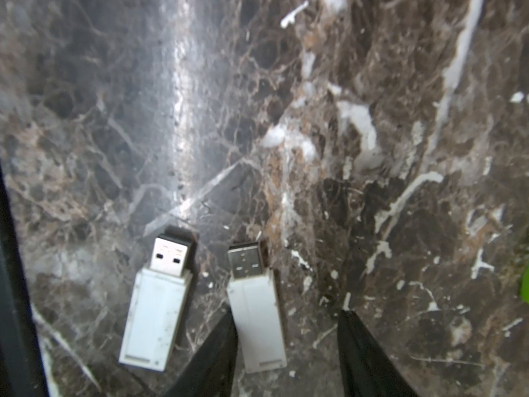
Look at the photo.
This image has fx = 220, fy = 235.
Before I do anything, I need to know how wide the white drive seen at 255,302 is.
Maybe 0.8 inches.
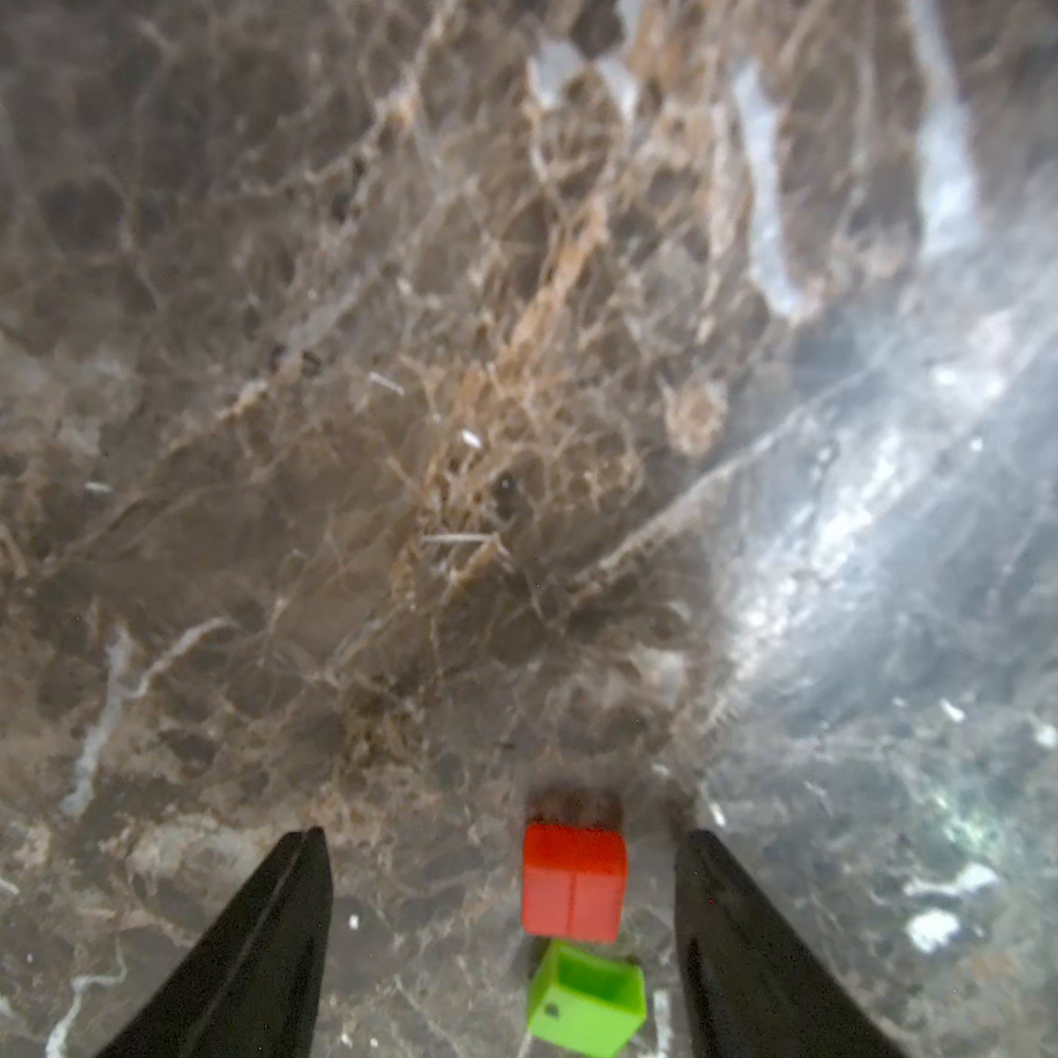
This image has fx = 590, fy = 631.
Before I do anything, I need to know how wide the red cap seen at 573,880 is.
Maybe 0.6 inches.
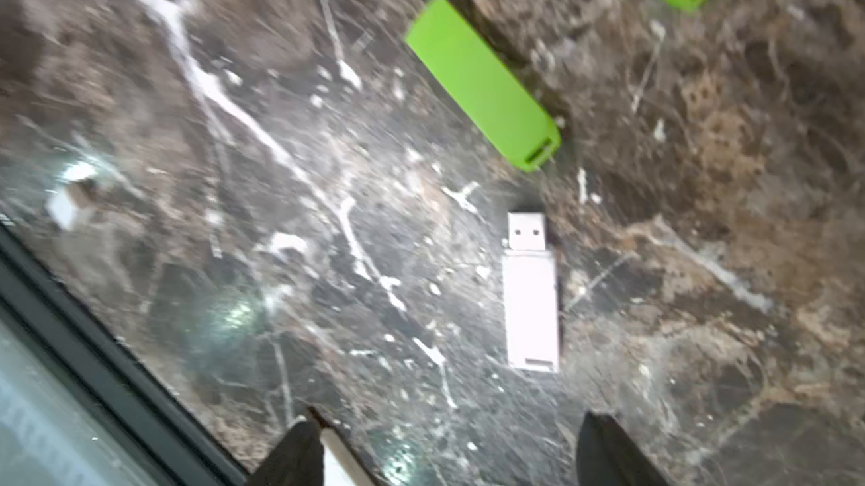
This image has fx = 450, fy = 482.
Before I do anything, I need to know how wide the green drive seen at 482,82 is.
Maybe 0.7 inches.
